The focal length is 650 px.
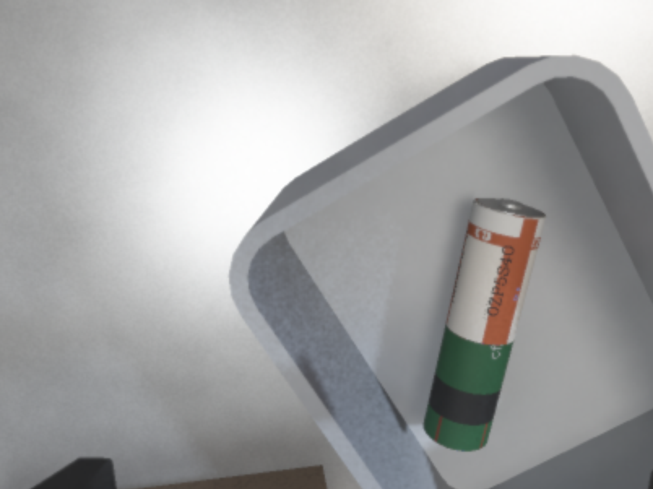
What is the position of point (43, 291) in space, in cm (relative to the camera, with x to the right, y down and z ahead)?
(-7.7, 1.3, 18.7)

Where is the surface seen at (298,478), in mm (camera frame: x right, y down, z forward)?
(-8, 69, 190)

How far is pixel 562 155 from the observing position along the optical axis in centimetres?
16.1

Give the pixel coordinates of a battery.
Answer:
(483, 322)

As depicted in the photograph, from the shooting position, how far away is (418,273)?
173mm

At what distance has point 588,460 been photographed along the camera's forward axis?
17.5 centimetres

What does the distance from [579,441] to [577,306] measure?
0.043m

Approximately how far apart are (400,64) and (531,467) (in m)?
0.122

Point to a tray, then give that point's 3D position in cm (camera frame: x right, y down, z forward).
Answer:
(582, 354), at (7.2, 3.1, 17.6)

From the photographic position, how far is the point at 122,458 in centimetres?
20.0

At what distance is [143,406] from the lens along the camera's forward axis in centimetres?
19.5

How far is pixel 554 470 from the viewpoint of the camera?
0.180 metres

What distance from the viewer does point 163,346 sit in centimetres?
18.9

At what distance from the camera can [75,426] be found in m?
0.198
